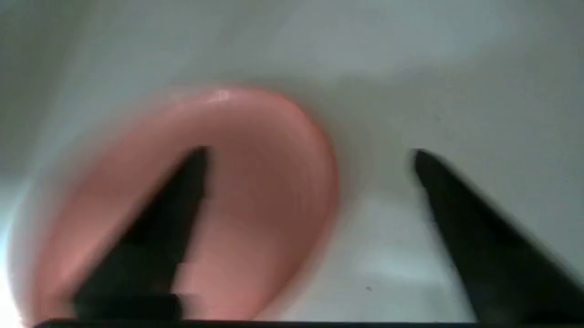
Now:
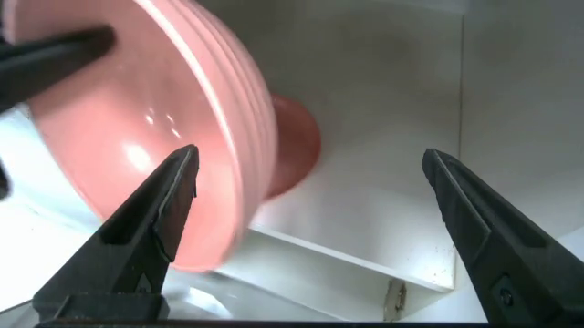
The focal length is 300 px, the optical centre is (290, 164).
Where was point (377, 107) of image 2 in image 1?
[434, 64]
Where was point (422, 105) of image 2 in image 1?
[533, 38]
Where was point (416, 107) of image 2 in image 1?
[522, 44]
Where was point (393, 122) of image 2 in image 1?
[479, 89]
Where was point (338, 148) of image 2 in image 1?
[366, 171]
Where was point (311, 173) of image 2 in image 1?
[314, 246]
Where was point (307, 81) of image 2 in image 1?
[293, 48]
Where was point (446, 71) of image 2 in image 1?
out of view
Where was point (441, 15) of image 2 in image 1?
out of view
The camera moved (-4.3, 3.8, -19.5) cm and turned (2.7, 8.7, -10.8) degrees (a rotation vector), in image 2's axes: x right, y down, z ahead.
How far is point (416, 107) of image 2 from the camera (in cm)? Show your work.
In image 1: (522, 44)
Lens distortion: small
With the camera's turn undone = (522, 44) rotated by (-2.7, -8.7, 10.8) degrees = (469, 107)
Disparity in x = 469 - 416 = 53 px
Pixels from centre = 469 - 290 = 179 px
Depth = (focal length * move right - pixels from centre * move ahead) / disparity = (300 * (-4.3) - 179 * (-19.5)) / 53 = (-1290 - (-3490.5)) / 53 = 2200.5 / 53 = 41.5 cm
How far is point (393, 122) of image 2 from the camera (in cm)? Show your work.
In image 1: (479, 89)
Lens distortion: small
With the camera's turn undone = (479, 89) rotated by (-2.7, -8.7, 10.8) degrees = (428, 138)
Disparity in x = 428 - 393 = 35 px
Pixels from centre = 428 - 290 = 138 px
Depth = (focal length * move right - pixels from centre * move ahead) / disparity = (300 * (-4.3) - 138 * (-19.5)) / 35 = (-1290 - (-2691)) / 35 = 1401 / 35 = 40.0 cm
